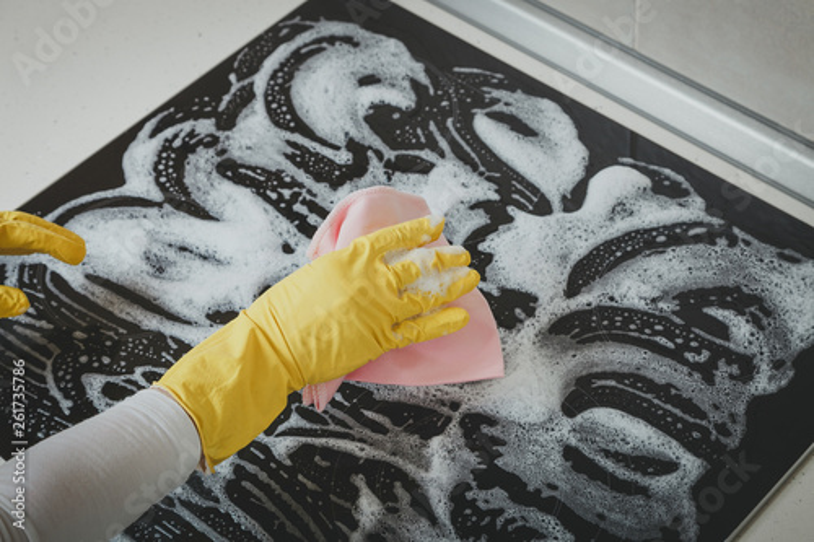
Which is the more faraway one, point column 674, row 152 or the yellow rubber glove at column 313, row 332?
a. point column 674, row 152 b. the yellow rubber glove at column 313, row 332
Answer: a
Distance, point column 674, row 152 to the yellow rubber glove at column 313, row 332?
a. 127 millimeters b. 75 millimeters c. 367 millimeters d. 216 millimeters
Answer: c
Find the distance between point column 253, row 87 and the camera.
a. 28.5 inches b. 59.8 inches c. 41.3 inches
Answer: c
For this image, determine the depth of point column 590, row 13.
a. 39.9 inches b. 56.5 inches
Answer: a
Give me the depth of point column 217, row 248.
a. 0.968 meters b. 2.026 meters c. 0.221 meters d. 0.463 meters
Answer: a
